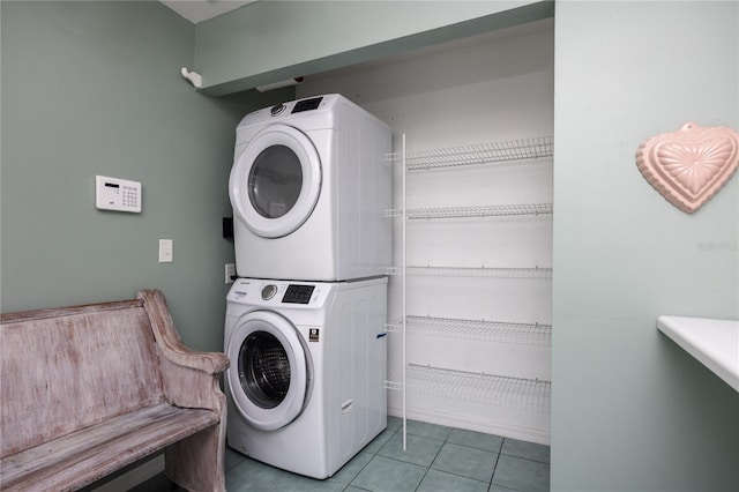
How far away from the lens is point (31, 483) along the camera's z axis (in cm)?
110

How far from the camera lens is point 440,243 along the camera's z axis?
2.54m

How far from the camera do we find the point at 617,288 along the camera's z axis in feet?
4.42

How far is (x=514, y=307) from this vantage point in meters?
2.34

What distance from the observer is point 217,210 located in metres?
2.36

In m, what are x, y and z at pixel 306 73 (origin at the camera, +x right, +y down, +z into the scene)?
(-0.34, -0.93, 2.06)

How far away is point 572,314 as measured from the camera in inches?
55.4

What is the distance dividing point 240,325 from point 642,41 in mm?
2095

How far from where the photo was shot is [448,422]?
253 centimetres

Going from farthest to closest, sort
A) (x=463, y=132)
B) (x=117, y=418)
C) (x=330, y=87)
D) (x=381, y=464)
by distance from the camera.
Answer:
(x=330, y=87), (x=463, y=132), (x=381, y=464), (x=117, y=418)

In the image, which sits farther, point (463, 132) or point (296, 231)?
point (463, 132)

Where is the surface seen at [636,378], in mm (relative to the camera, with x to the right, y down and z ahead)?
(926, 458, 1327)

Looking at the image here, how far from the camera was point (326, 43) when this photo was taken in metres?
1.85

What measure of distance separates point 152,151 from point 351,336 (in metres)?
1.41

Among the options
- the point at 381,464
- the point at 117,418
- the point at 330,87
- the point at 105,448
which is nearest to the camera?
the point at 105,448

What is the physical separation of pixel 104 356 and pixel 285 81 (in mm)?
1660

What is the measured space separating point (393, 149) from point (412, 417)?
1859 millimetres

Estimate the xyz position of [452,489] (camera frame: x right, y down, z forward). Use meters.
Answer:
(0.40, 1.17, 1.85)

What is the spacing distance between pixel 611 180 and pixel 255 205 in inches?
66.4

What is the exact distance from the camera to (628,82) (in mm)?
1337

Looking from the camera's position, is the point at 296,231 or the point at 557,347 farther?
the point at 296,231

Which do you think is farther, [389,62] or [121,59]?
[389,62]

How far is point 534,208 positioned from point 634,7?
3.60 ft
